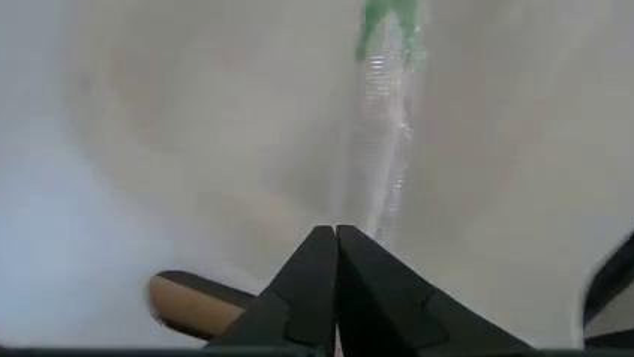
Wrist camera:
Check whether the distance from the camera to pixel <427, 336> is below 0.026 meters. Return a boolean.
false
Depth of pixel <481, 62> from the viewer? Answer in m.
0.147 meters.
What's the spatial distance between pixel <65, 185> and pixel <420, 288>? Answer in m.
approx 0.122 meters
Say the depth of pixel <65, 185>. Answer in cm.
Pixel <65, 185> sits about 15.0 centimeters away.
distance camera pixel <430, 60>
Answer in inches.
5.8 inches.
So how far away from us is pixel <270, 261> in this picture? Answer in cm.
The camera is 17.7 centimeters from pixel <270, 261>.
